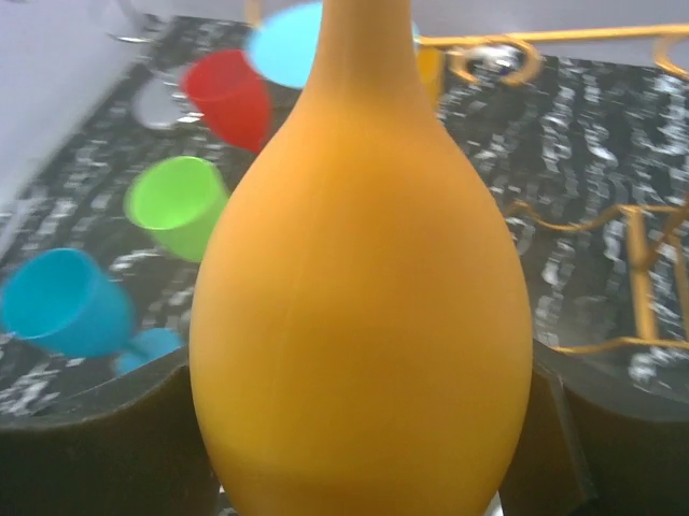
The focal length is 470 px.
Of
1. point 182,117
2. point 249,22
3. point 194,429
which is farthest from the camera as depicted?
point 249,22

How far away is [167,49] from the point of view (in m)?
0.88

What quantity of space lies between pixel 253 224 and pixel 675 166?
62.1 centimetres

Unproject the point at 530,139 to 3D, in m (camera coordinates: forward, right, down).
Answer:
(0.604, 0.246, -0.157)

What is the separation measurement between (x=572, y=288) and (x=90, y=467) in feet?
1.66

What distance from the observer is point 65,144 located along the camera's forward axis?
2.590ft

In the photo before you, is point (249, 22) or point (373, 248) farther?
point (249, 22)

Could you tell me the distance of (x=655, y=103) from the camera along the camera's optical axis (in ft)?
1.93

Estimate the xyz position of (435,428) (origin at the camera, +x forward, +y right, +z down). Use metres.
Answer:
(0.081, 0.016, 0.030)

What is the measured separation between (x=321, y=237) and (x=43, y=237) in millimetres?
745

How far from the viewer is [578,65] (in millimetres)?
654

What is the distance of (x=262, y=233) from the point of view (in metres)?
0.08

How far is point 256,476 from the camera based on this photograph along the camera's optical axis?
85mm

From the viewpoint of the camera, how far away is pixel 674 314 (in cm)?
44.7

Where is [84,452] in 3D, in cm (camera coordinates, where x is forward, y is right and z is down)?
(6.7, -3.6, 2.7)

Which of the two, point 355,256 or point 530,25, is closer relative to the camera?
point 355,256

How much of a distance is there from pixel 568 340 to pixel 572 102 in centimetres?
34.7

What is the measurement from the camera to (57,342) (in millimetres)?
378

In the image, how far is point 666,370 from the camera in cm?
42.2

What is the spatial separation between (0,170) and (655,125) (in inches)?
37.54

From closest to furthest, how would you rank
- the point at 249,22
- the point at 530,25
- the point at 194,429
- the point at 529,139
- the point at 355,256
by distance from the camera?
1. the point at 355,256
2. the point at 194,429
3. the point at 529,139
4. the point at 530,25
5. the point at 249,22

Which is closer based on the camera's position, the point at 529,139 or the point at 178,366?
the point at 178,366

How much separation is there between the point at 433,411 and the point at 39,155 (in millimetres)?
896
